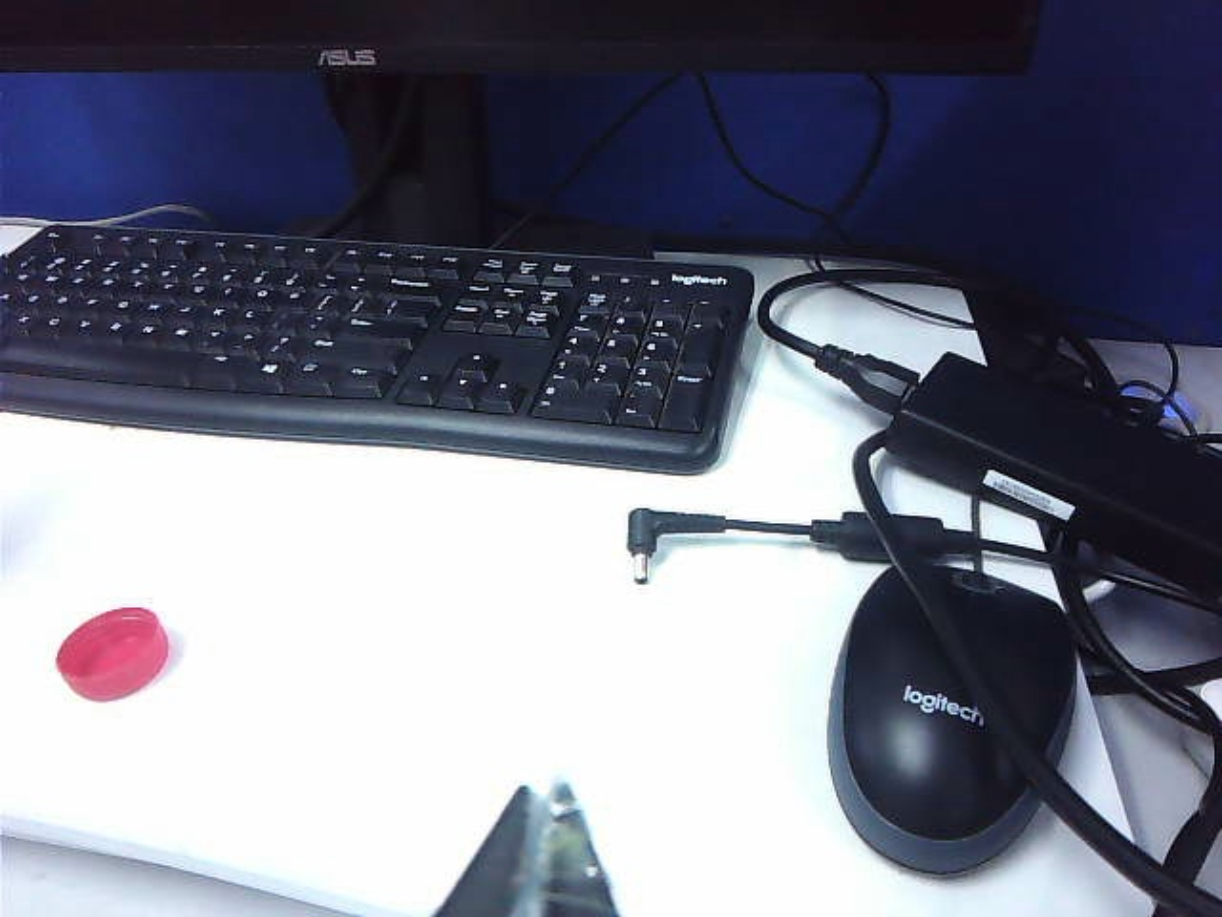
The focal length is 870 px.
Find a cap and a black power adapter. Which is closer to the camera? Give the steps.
Cap: pixel (111, 652), depth ~ 29.2 cm
Black power adapter: pixel (1070, 478), depth ~ 34.1 cm
Comparison: 29.2 < 34.1
Closer to the camera: cap
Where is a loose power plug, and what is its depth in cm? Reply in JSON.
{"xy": [669, 528], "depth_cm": 33.4}
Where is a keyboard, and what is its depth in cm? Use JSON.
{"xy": [363, 335], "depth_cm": 43.6}
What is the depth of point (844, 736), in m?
0.238
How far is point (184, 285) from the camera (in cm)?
48.0
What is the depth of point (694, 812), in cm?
25.1
